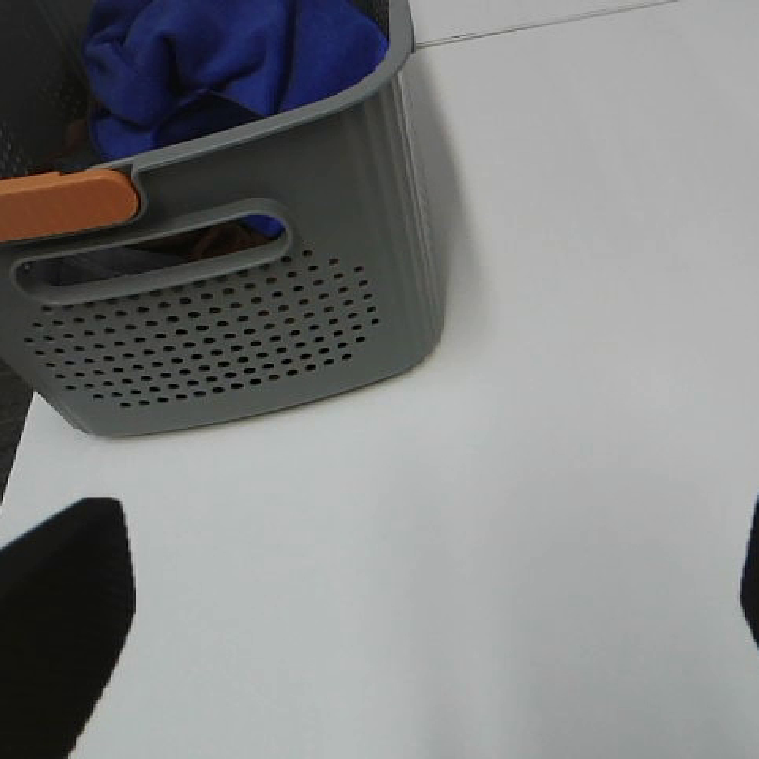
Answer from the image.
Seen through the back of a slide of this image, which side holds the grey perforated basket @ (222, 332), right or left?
right
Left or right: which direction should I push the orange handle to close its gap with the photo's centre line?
right
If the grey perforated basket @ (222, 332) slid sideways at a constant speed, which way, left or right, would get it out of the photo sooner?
left
